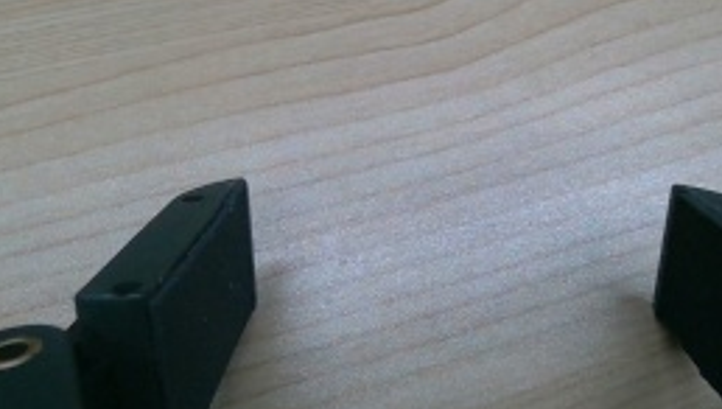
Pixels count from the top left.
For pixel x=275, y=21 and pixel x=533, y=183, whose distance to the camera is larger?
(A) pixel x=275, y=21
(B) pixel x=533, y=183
A
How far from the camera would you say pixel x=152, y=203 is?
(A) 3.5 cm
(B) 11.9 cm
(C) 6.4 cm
B
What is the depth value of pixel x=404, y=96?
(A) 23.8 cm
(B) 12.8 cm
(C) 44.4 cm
B
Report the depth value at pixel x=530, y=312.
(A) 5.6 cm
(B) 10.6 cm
B
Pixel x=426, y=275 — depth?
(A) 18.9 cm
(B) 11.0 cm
B
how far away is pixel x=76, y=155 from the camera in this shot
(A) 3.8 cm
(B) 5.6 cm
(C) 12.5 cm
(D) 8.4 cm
C
